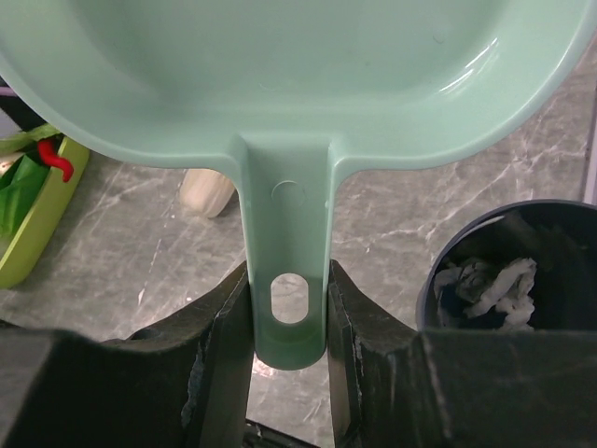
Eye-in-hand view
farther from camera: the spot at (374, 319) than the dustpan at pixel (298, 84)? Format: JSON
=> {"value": false}
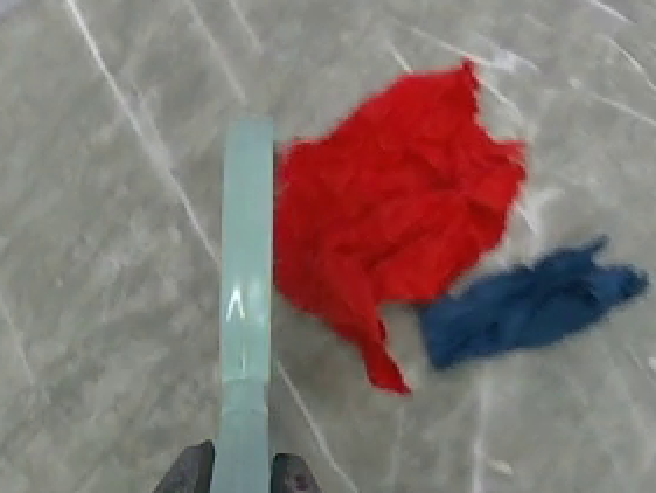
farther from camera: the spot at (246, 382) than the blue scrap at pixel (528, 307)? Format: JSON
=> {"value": false}
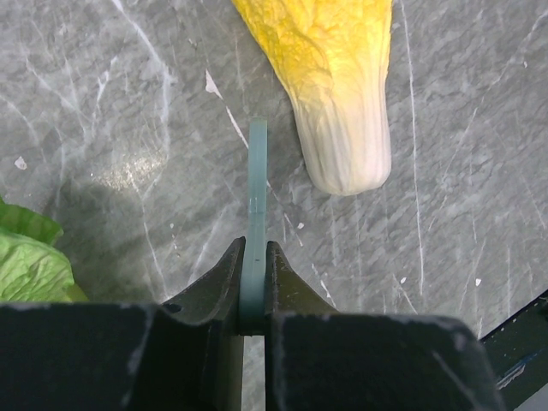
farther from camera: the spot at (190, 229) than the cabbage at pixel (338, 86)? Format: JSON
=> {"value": true}
